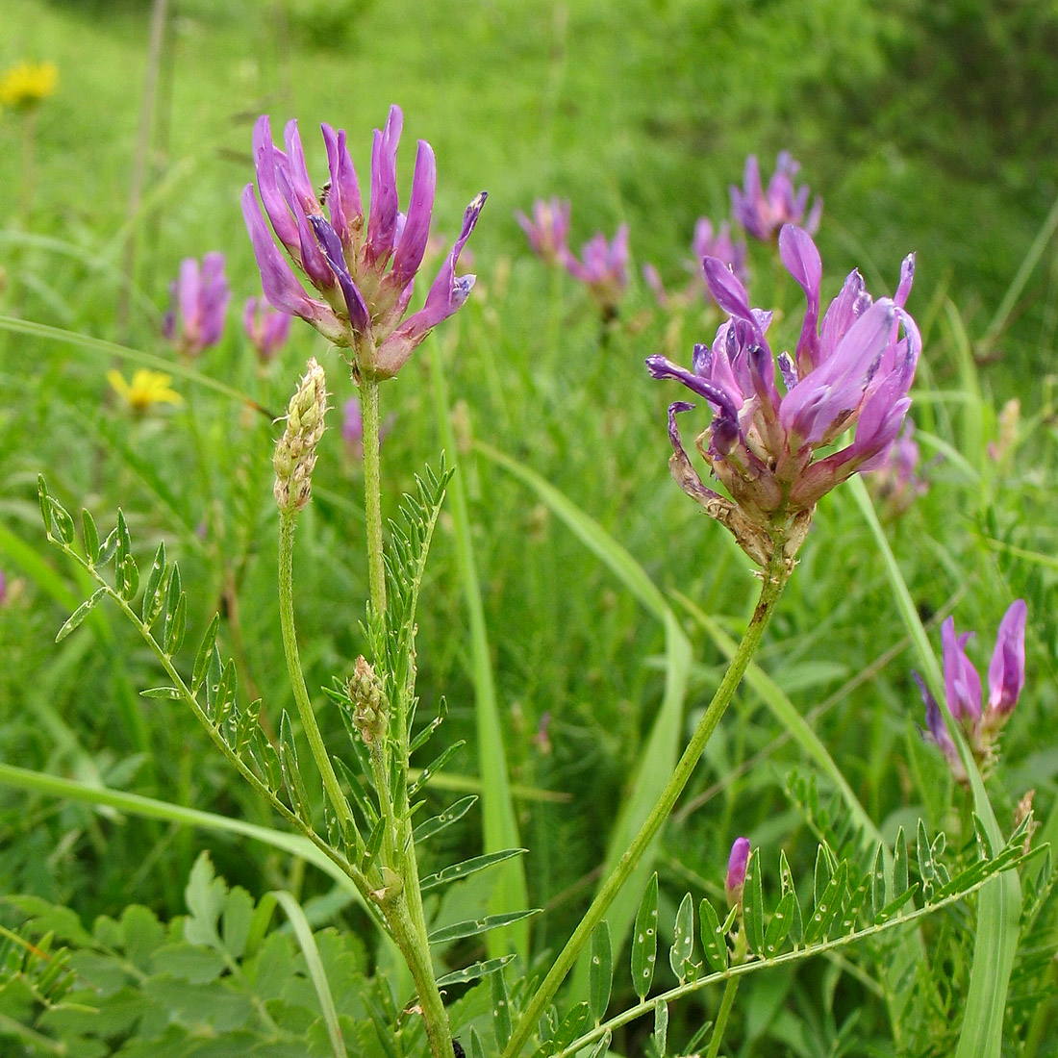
Input: The narrow green leaflet @ (645, 940): how wide?
Output: 3 mm
Input: Is the flower head in shade @ (793, 399) more than 17 mm in width? Write 1 for yes and 0 for no.
Output: 1
Input: Give an estimate of the overall length of the green unopened flower spike @ (300, 440).
Output: 19 mm
Input: How far from the camera would you say the narrow green leaflet @ (645, 940) is?
Output: 208 mm
Input: Would you say the green grass blade @ (485, 709) or the hairy green stem @ (298, 675) is farther from the camera?
Output: The green grass blade
